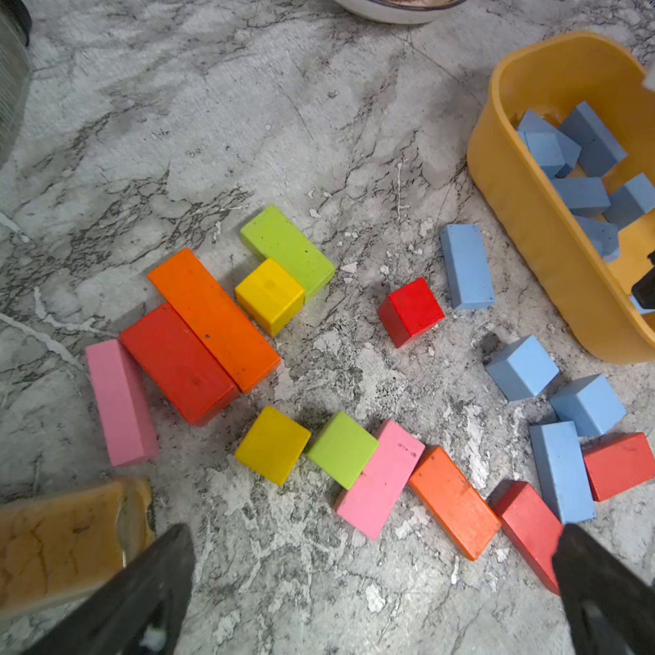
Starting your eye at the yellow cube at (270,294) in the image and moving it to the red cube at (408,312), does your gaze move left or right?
Right.
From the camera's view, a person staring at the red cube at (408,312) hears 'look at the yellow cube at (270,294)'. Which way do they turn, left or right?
Left.
